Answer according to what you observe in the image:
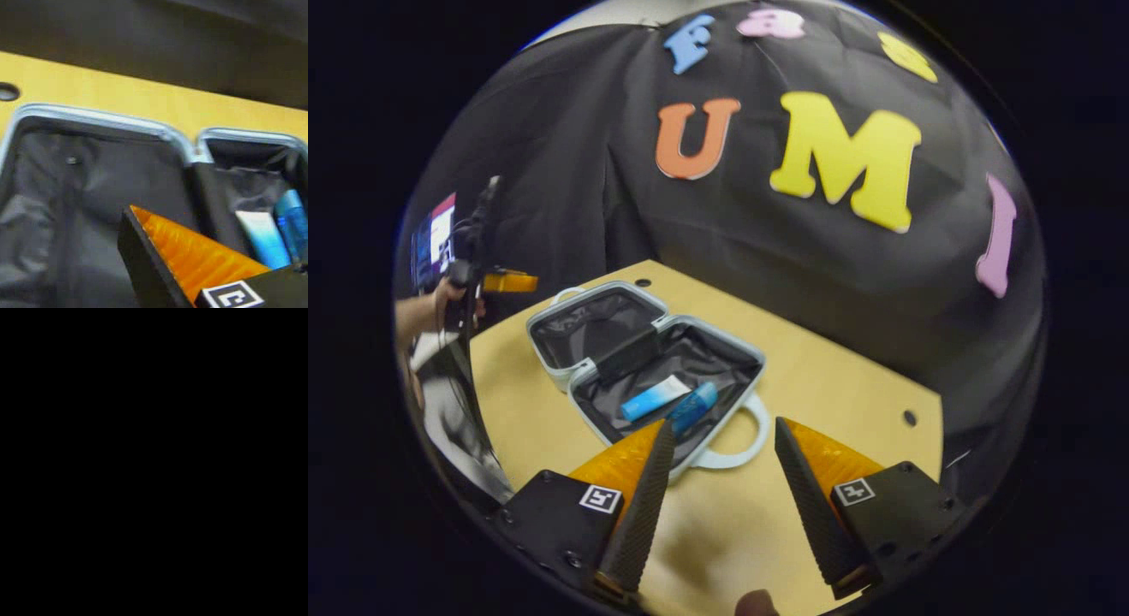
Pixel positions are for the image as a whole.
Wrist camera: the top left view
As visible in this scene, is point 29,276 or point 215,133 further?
point 215,133

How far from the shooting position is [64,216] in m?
0.288

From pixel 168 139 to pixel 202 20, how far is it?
0.965 ft

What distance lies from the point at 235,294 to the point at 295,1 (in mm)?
656

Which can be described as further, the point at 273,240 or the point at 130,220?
the point at 273,240

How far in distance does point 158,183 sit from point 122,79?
1.023 feet

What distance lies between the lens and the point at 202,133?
42.6cm

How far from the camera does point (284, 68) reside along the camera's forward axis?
673 mm

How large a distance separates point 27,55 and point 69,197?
1.216 feet

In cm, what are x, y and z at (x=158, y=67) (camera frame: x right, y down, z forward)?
(1.3, -18.2, 61.2)

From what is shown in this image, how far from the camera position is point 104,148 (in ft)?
1.217

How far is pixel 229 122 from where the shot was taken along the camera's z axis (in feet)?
2.008

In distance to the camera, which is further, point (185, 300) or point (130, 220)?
point (130, 220)

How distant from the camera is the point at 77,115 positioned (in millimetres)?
371

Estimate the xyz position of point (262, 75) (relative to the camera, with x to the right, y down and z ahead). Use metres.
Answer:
(0.241, -0.171, 0.676)

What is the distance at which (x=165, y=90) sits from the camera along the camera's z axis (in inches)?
24.57

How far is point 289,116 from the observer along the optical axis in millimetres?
726
